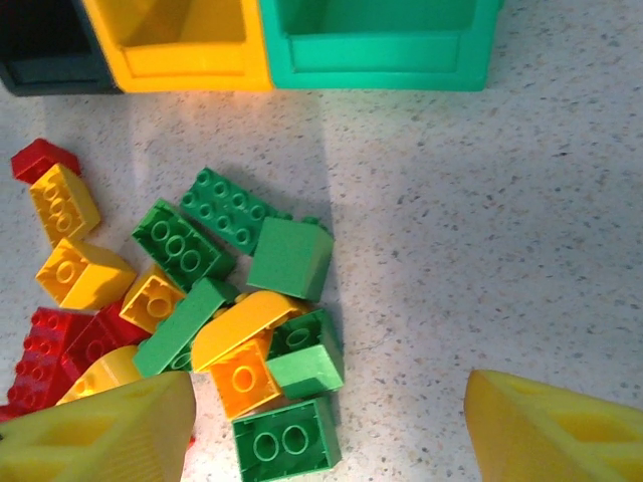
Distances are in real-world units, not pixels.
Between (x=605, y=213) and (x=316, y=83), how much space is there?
0.547 ft

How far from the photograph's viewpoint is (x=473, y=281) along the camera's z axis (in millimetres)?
204

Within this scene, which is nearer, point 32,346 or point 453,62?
point 453,62

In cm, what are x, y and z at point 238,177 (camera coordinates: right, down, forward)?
(-5.7, -4.6, 26.5)

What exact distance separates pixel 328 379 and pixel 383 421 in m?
0.037

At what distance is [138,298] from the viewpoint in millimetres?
234

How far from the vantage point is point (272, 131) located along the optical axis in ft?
0.873

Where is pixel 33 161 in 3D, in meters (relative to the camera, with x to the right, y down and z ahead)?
(-0.213, -0.062, 0.286)

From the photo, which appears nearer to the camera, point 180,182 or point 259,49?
point 259,49

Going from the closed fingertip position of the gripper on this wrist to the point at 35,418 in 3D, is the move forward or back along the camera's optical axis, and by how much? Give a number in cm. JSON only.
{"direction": "back", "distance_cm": 2.6}

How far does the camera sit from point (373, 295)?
0.716 feet

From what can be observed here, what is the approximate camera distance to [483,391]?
84 millimetres

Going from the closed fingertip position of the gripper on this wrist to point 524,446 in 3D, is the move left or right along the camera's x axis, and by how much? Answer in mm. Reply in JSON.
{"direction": "right", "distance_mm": 34}

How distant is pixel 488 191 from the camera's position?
21.3 centimetres

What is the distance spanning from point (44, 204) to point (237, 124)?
0.157 meters

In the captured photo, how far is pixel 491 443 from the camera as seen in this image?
0.080 m

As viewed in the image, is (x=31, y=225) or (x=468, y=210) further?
(x=31, y=225)

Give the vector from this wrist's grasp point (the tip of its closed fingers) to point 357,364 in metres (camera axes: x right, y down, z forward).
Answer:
(0.017, 0.029, 0.119)

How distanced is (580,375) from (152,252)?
241mm

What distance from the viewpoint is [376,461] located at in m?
0.197

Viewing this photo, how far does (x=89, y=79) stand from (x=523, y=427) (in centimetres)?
33.5

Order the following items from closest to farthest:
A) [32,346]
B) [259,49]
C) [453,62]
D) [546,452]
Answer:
[546,452], [453,62], [259,49], [32,346]

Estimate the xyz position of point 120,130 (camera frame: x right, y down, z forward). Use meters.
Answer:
(-0.162, -0.092, 0.311)

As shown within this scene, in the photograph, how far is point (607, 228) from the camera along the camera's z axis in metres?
0.191

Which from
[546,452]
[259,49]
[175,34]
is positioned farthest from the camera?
[175,34]

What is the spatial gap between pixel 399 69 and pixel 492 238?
102 millimetres

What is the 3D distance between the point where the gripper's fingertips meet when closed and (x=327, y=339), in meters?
0.106
